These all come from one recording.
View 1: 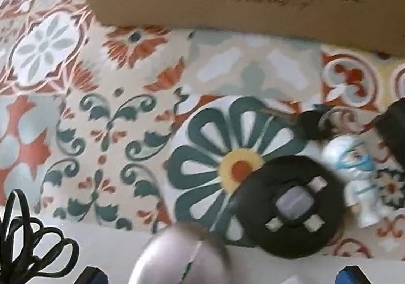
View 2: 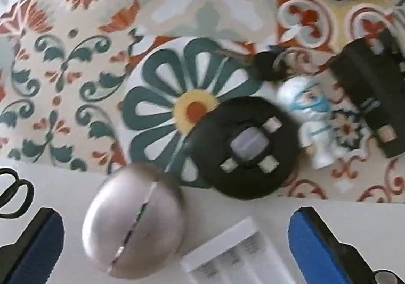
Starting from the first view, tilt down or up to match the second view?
down
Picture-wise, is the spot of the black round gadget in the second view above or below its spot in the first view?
above
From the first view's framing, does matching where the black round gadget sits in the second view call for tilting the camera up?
no
